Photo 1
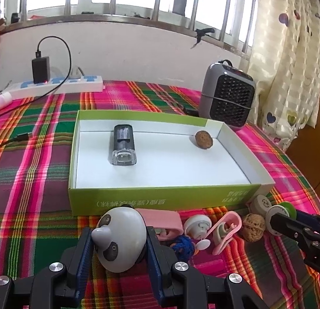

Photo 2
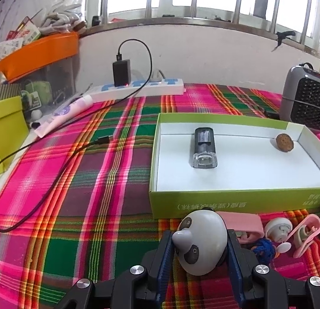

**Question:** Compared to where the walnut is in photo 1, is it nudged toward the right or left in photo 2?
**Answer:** Right

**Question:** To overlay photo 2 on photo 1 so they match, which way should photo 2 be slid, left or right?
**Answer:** Left

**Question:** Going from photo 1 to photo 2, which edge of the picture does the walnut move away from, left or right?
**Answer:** Left

